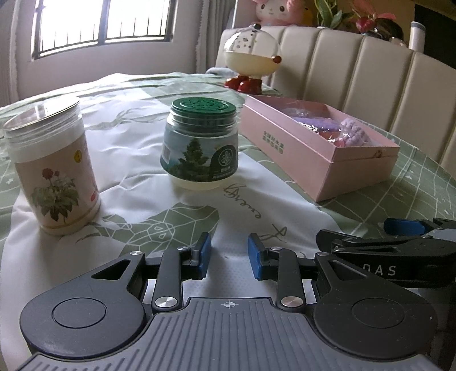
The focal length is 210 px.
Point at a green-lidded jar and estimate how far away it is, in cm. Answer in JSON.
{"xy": [199, 145], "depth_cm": 18.7}
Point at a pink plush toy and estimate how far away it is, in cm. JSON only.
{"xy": [278, 12], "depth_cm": 95.8}
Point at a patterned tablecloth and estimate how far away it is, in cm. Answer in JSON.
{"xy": [142, 148], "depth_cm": 26.6}
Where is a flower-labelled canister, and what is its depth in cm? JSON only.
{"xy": [52, 168], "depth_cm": 11.4}
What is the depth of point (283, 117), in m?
0.254
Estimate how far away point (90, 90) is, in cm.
61.9
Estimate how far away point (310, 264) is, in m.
0.089
